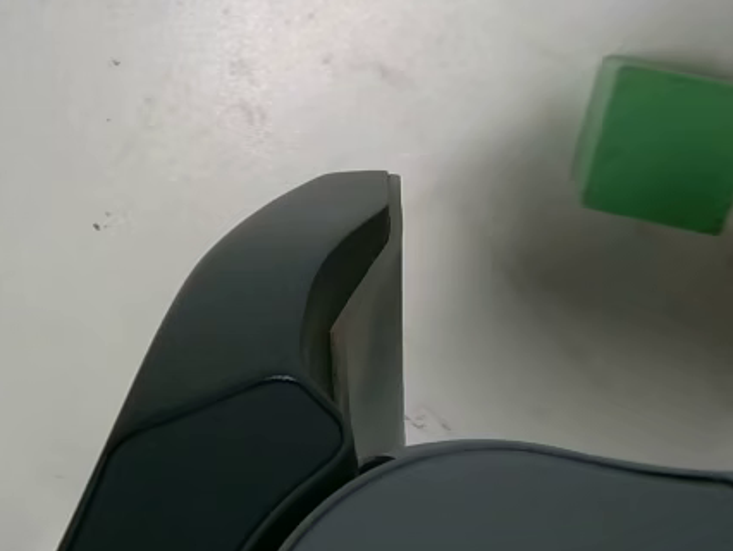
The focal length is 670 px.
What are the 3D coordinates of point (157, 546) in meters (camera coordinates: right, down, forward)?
(-0.020, 0.025, 0.063)

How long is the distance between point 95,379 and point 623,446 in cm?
21.5

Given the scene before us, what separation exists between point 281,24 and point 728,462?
22.4 centimetres

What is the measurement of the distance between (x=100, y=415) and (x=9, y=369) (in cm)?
4.4

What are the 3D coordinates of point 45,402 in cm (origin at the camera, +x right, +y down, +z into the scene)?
(-14.0, 5.5, 29.4)

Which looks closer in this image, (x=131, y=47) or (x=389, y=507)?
(x=389, y=507)

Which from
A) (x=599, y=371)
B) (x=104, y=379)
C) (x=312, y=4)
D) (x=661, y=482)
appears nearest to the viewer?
(x=661, y=482)

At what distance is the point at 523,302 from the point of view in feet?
0.788

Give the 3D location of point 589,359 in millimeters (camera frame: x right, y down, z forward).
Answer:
(81, 30, 244)

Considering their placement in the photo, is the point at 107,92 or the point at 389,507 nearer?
the point at 389,507

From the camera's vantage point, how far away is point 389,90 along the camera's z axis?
0.220 meters

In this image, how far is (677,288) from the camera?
0.227 meters

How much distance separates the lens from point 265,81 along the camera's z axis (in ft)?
0.737

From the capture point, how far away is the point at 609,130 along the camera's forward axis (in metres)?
0.180

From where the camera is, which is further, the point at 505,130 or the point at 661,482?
the point at 505,130

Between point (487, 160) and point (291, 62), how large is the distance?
0.239 feet

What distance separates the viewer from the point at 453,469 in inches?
2.48

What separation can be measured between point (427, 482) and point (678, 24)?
0.612ft

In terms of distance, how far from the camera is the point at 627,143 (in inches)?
7.11

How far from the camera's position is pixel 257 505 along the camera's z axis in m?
0.065

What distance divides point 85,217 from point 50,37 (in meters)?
0.066

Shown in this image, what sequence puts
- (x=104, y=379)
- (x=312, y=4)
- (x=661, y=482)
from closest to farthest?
(x=661, y=482) → (x=312, y=4) → (x=104, y=379)

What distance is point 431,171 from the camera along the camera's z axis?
0.229 meters
